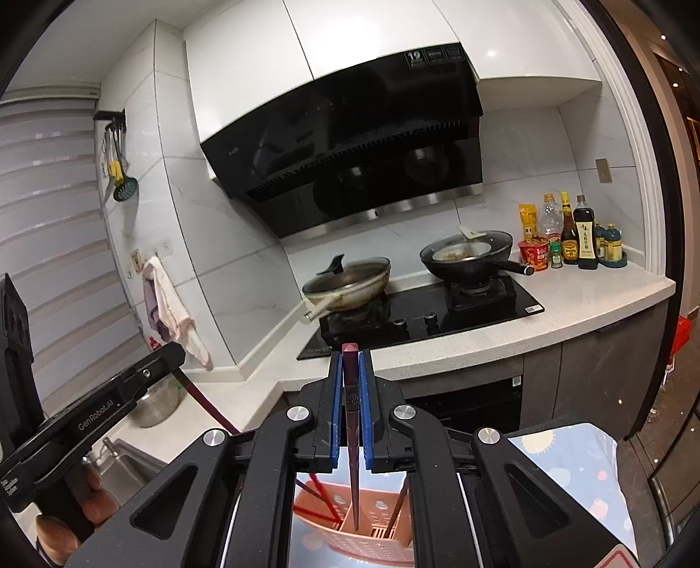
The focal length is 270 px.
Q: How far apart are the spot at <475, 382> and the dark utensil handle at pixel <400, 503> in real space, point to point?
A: Approximately 47 centimetres.
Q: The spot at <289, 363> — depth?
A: Approximately 82 centimetres.
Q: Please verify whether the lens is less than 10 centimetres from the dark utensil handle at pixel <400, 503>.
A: Nope.
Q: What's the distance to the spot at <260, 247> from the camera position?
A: Approximately 105 centimetres.
